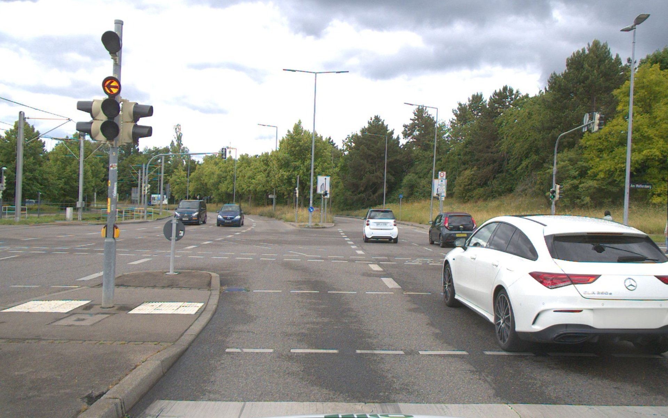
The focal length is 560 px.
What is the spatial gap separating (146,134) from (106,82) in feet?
2.71

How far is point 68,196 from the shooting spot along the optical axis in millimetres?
78264

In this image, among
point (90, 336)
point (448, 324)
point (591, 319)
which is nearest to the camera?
point (591, 319)

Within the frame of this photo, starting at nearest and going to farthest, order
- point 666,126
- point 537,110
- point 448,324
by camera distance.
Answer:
point 448,324, point 666,126, point 537,110

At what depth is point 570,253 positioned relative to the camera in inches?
213

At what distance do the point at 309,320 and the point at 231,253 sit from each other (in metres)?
10.8

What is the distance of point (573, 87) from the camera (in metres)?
53.0

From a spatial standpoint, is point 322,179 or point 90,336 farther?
point 322,179

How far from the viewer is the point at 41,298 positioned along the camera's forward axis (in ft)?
28.8

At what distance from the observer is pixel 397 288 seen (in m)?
10.6

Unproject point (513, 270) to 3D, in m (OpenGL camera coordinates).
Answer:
(1.88, -0.66, -6.06)

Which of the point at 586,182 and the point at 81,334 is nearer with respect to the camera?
the point at 81,334

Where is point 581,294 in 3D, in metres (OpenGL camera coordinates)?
(2.18, -0.76, -5.05)

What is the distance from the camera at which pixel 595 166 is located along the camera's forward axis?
4864cm

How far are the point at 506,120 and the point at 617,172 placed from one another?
22.2 metres

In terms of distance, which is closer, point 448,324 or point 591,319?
point 591,319

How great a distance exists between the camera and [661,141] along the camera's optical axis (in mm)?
44780

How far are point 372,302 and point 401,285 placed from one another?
2.07m

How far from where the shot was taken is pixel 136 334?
649 centimetres

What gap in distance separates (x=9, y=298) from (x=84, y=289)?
3.77 feet

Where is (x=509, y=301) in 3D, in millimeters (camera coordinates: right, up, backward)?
(1858, -994, -6137)

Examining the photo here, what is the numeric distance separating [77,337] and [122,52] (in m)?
3.84

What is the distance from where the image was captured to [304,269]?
43.9ft
